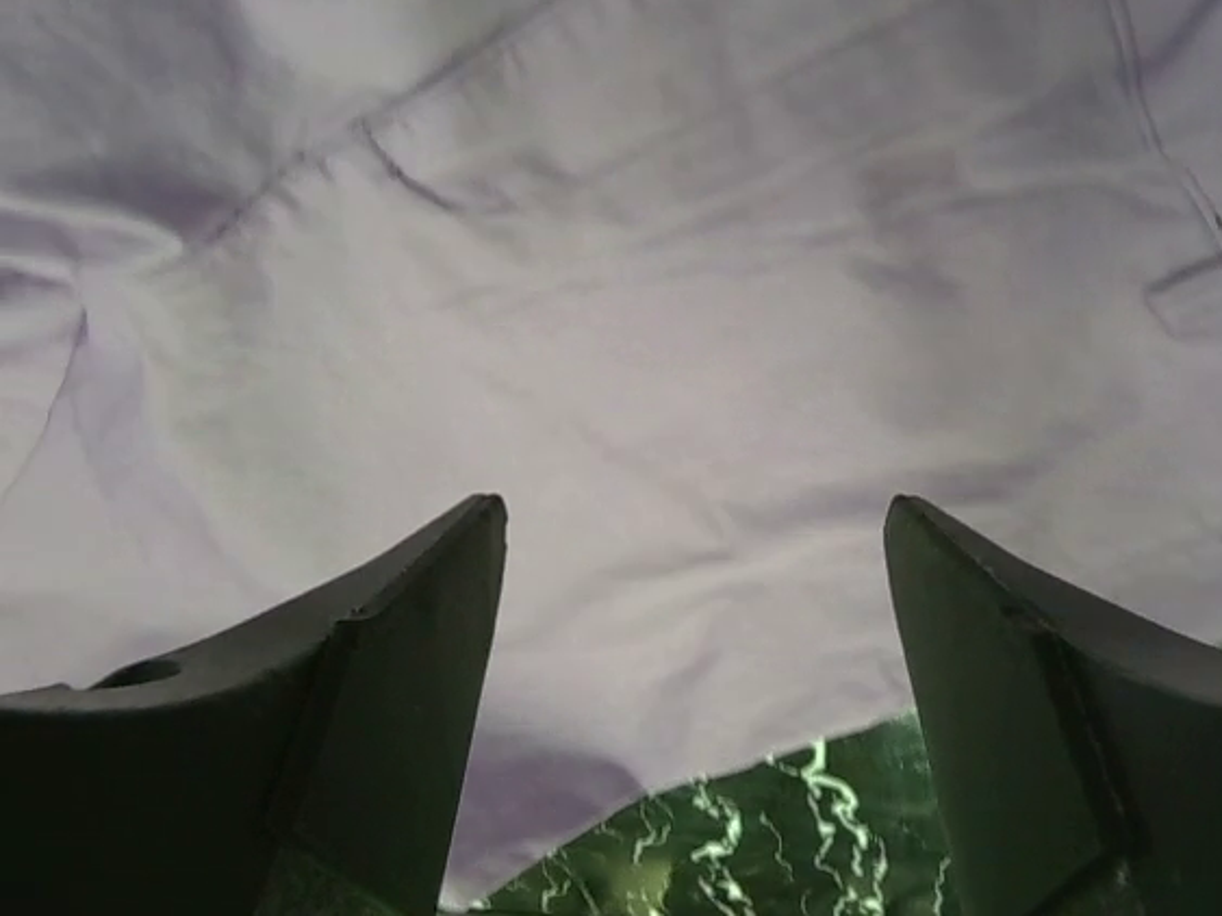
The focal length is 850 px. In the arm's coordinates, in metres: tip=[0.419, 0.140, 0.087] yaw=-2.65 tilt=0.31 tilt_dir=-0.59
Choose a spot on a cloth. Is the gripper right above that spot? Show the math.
Cloth: at (697, 215)
Spot straight below the gripper: (740, 313)
Gap right in the image ≈ -0.010 m
Gap up in the image ≈ 0.025 m
Image right, in the arm's axes = (cos(yaw), sin(yaw)) = (cos(-2.65), sin(-2.65)) = (-0.882, -0.472)
Image up, in the arm's axes = (-sin(yaw), cos(yaw)) = (0.472, -0.882)
Move = gap right × image right + gap up × image up = -0.010 × (-0.882, -0.472) + 0.025 × (0.472, -0.882) = (0.021, -0.017) m
New position = tip + move = (0.419, 0.140) + (0.021, -0.017) = (0.440, 0.123) m
Length of the move = √(0.021² + (-0.017)²) = 0.027 m
Lined up (within 0.02 m)? 0.027 ≥ 0.02, so no
